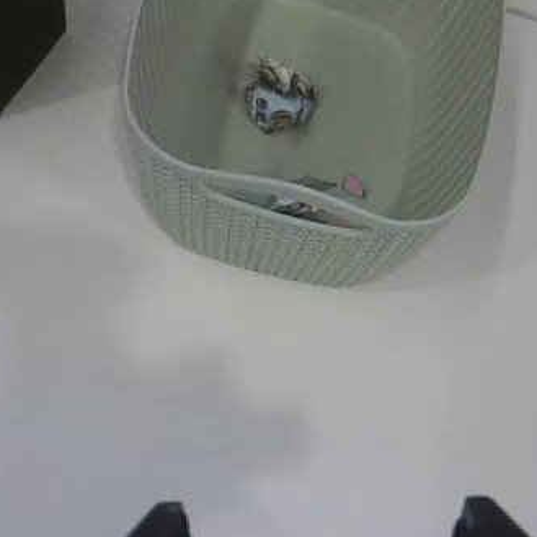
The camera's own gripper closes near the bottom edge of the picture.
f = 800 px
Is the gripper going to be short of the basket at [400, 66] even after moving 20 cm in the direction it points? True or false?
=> true
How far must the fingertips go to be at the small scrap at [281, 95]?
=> 34.2 cm
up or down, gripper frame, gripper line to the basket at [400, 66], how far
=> 3.3 cm up
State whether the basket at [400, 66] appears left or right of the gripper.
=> right
